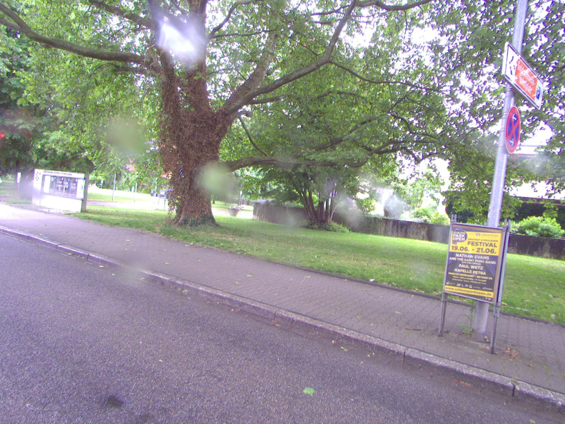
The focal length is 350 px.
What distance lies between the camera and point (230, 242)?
1094 centimetres

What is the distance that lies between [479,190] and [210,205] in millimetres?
13330

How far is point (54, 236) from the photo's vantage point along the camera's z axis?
10114 mm

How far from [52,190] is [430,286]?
18.9 metres

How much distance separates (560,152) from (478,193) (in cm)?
1079

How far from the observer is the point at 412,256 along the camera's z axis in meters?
13.3

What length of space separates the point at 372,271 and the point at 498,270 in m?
4.23

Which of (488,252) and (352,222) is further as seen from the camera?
(352,222)

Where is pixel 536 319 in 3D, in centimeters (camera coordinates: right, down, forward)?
(438, 179, 571)

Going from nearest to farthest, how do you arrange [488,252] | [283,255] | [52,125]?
[488,252] → [283,255] → [52,125]

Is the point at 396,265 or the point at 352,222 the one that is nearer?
the point at 396,265

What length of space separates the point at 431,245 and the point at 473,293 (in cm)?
1640

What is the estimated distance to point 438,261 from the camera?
12046 millimetres

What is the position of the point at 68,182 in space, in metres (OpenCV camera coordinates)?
(-10.27, -1.35, 17.56)

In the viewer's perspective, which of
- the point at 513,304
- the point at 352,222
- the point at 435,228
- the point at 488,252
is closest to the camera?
the point at 488,252

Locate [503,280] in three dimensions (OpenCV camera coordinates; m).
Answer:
(2.69, 0.80, 4.07)

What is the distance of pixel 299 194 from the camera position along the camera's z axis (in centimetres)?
2726

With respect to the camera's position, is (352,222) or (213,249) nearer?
(213,249)

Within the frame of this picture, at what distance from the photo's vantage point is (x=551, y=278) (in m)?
10.7

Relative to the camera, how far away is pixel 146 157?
2119 centimetres

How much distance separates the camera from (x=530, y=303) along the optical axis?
6482 mm

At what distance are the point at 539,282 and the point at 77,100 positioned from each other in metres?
18.0

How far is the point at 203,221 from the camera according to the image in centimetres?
1365
